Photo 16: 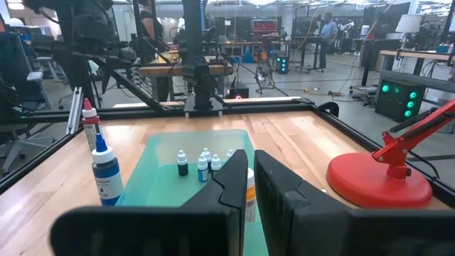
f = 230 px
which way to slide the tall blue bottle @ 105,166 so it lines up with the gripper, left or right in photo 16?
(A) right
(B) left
(A)
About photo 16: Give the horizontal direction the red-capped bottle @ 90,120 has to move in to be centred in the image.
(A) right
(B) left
(A)
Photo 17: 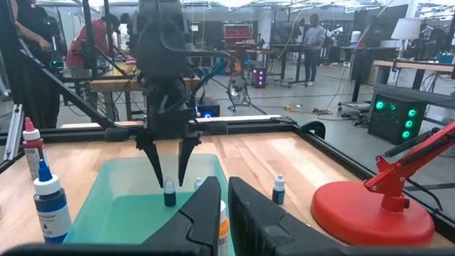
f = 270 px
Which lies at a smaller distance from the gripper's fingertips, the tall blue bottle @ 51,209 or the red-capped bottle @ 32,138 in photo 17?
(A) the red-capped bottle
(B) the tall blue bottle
(B)
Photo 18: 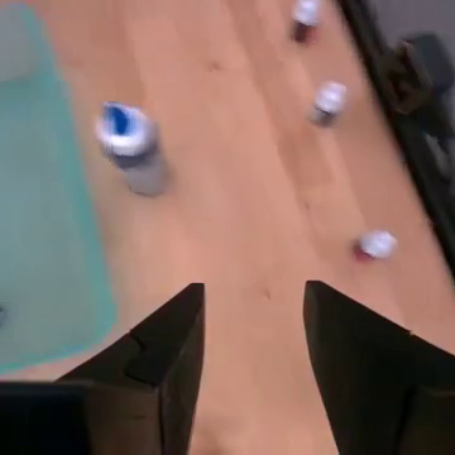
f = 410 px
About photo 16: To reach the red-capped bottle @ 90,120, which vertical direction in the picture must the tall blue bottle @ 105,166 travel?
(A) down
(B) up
(B)
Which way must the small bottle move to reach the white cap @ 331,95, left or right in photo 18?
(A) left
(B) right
(B)
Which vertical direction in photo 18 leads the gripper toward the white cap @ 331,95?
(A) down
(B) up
(B)
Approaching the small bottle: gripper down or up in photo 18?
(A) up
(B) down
(A)
